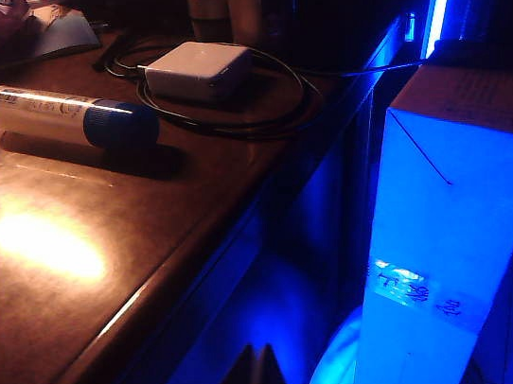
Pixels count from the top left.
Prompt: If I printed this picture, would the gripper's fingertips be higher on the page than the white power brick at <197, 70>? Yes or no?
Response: no

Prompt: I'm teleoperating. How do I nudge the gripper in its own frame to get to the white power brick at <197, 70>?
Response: left: 9.3 centimetres / down: 3.8 centimetres / forward: 33.7 centimetres

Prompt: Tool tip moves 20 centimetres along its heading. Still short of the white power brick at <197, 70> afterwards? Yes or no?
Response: yes

